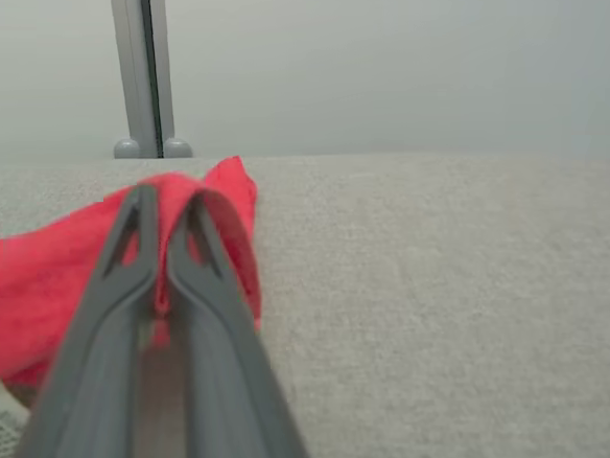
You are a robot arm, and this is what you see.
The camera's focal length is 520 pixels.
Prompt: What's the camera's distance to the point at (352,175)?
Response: About 0.39 m

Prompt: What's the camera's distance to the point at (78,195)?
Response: About 0.33 m

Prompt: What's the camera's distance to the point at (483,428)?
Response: About 0.22 m

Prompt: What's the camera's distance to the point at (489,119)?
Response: About 0.70 m

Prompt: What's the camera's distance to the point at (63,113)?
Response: About 0.63 m

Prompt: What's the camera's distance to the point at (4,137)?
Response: About 0.64 m

